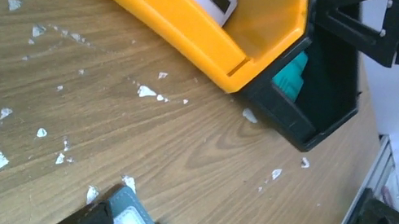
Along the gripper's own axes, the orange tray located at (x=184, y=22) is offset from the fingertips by 3 centimeters to the left, 4 centimeters up and 12 centimeters forward.
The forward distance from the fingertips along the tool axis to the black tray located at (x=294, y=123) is 18 centimeters.
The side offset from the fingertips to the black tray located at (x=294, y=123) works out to 5 centimeters to the right.
